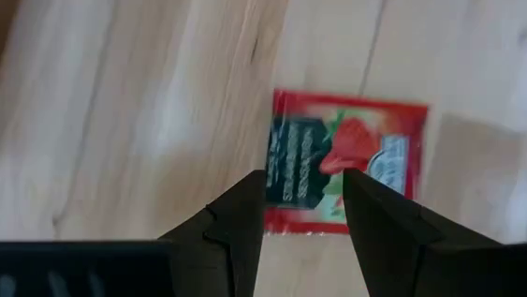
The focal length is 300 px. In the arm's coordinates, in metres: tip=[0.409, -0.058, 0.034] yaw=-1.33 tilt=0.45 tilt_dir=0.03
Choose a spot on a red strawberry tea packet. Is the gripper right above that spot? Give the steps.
Red strawberry tea packet: pixel (336, 133)
Spot straight below the gripper: (294, 178)
Offset right in the image ≈ 0.020 m
Offset up in the image ≈ 0.021 m
Image right, in the arm's axes = (cos(yaw), sin(yaw)) = (cos(-1.33), sin(-1.33)) = (0.238, -0.971)
Image up, in the arm's axes = (-sin(yaw), cos(yaw)) = (0.971, 0.238)
Move = offset right * image right + offset up * image up = 0.020 * (0.238, -0.971) + 0.021 * (0.971, 0.238) = (0.025, -0.014) m
New position = tip + move = (0.409, -0.058) + (0.025, -0.014) = (0.434, -0.072) m
Distance to move = sqrt(0.025^2 + (-0.014)^2) = 0.029 m
Lined up (within 0.02 m)? 0.029 >= 0.02, so no
